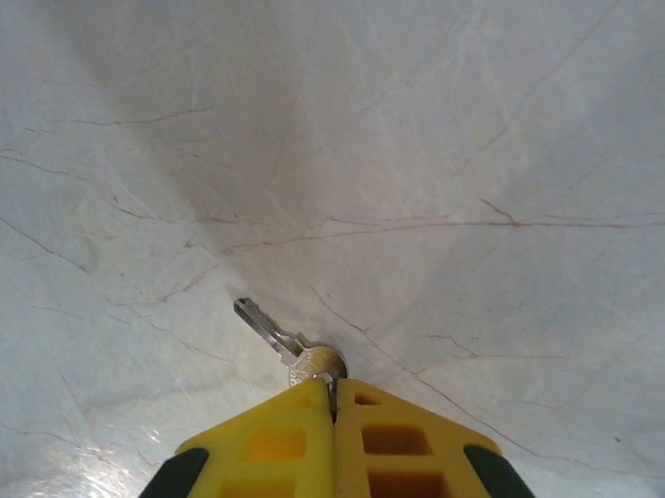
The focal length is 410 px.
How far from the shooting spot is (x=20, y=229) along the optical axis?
0.409ft

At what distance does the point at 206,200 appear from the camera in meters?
0.10

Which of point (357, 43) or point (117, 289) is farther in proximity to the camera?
point (117, 289)

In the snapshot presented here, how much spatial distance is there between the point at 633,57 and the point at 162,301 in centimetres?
11.6

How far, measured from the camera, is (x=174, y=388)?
11.9 centimetres

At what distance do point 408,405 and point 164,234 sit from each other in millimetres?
73

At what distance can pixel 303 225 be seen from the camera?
93mm

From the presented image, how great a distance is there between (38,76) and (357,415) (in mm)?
118

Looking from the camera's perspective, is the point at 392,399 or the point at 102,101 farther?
the point at 102,101

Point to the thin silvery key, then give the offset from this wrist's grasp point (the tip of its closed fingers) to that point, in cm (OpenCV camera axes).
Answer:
[278, 339], offset (-1.4, -1.3, 1.0)

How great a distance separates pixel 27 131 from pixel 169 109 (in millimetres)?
50

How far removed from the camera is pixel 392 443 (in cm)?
7.3

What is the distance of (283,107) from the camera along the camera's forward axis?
0.09 meters

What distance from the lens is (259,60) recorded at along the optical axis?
87 mm

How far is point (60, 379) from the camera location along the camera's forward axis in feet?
0.44

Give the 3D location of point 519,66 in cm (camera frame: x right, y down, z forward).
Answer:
(3.4, -3.3, 7.2)

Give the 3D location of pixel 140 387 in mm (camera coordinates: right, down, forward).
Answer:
(-57, 42, 123)

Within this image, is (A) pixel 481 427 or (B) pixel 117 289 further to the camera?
(B) pixel 117 289
